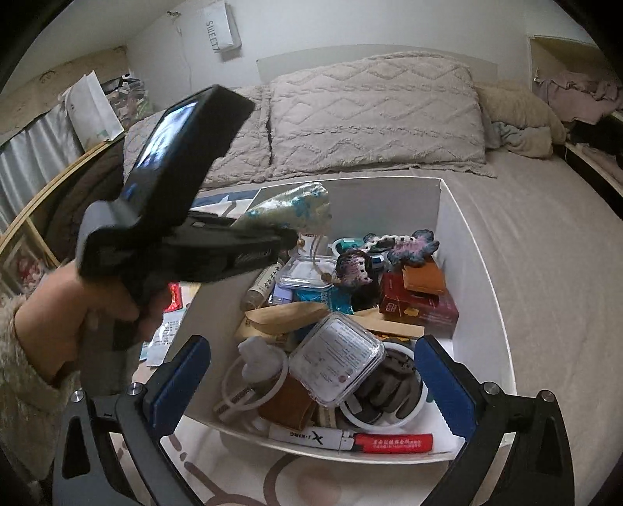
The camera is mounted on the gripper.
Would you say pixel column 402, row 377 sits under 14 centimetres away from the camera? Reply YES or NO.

NO.

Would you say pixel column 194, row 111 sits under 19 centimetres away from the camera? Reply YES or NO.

YES.

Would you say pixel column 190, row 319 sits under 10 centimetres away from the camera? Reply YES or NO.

NO.

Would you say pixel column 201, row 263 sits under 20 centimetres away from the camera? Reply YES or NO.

YES.

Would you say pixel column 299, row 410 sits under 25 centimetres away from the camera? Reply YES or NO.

YES.

